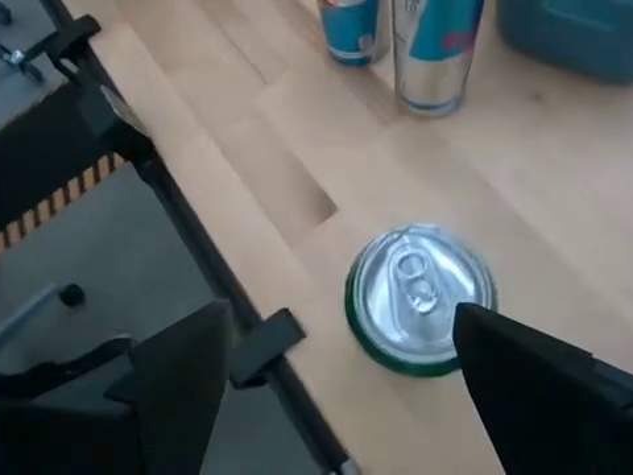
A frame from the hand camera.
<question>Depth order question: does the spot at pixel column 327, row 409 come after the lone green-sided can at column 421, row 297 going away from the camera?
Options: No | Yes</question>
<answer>Yes</answer>
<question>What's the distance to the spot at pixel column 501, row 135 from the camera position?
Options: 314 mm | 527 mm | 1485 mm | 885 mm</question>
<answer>314 mm</answer>
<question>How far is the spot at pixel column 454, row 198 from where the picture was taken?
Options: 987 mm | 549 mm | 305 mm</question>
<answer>305 mm</answer>
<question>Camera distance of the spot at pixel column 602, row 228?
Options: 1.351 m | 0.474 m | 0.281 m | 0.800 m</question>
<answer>0.281 m</answer>
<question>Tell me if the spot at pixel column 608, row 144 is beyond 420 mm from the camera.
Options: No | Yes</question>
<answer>No</answer>
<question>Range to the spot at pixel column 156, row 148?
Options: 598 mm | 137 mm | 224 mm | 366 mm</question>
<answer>366 mm</answer>
